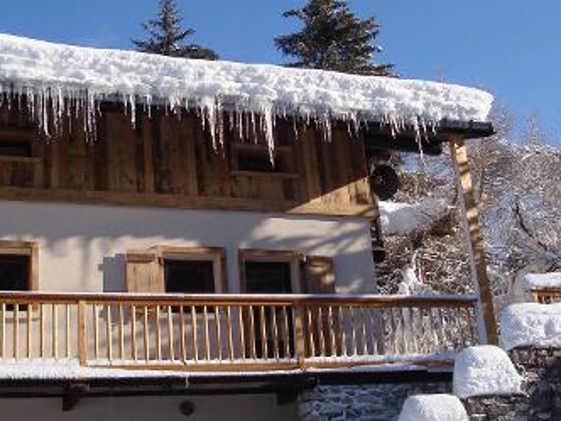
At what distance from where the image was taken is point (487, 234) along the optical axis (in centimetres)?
2288

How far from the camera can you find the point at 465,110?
12311 mm

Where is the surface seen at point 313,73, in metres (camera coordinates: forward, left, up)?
(11.80, -0.43, 1.82)

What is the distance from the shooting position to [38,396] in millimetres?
10274

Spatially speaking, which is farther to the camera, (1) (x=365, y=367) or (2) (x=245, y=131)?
(2) (x=245, y=131)

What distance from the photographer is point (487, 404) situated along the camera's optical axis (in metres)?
10.2

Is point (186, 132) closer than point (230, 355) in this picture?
No

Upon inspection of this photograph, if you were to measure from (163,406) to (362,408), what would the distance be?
2.40 metres

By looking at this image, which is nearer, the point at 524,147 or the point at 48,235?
the point at 48,235

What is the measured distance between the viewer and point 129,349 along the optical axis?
10768 millimetres

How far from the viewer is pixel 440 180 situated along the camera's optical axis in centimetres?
2513

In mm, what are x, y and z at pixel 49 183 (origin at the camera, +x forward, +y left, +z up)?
(11327, 2971, 348)

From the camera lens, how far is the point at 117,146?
469 inches

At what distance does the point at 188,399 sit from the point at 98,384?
5.14 feet

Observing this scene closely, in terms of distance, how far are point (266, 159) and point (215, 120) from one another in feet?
3.66

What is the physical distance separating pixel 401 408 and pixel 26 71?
19.4 feet

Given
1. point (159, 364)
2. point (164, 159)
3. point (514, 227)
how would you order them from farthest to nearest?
point (514, 227) > point (164, 159) > point (159, 364)

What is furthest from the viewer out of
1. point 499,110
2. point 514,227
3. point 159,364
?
point 499,110

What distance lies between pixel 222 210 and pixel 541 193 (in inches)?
547

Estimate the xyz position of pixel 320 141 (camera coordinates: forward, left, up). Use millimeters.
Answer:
(13206, -584, 1029)

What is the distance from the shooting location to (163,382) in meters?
9.87

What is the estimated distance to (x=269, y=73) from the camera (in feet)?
37.6

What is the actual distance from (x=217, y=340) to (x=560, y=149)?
1483cm
